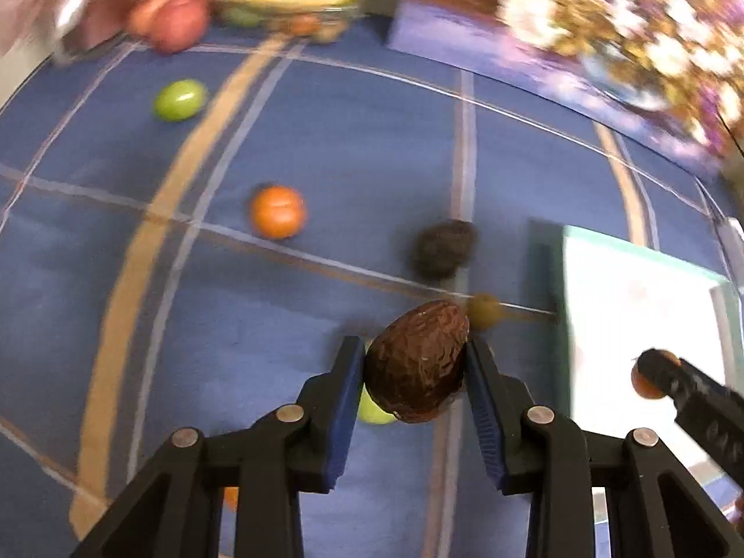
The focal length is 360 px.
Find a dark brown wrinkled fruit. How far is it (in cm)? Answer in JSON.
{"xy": [417, 360], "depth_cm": 10.7}
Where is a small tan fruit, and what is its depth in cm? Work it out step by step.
Location: (483, 311)
Endpoints: (471, 296), (492, 327)
Size in the image = √((492 - 471)² + (327 - 296)²) = 37 px
True size ≈ 2.5 cm
Depth = focal length · true size / size in the image = 360 · 2.5 / 37 = 24.3 cm
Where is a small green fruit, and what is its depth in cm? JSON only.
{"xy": [179, 100], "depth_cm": 24.1}
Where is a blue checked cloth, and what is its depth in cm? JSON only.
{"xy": [318, 308], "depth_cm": 22.1}
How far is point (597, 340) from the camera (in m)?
0.26
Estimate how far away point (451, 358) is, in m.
0.11
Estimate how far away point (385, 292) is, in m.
0.24
